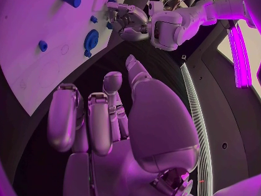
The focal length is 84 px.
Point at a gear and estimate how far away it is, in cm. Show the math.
Pixel: (92, 38)
Opposite edges: (89, 50), (93, 30)
Span in the image = sqrt((93 - 89)**2 + (50 - 30)**2) = 20 px
Physical span ~ 5.4 cm
Depth = focal length * physical span / span in the image = 84 * 5.4 / 20 = 22.7 cm
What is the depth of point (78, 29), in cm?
16.2
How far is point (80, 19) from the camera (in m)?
0.148
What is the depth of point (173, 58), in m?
2.490
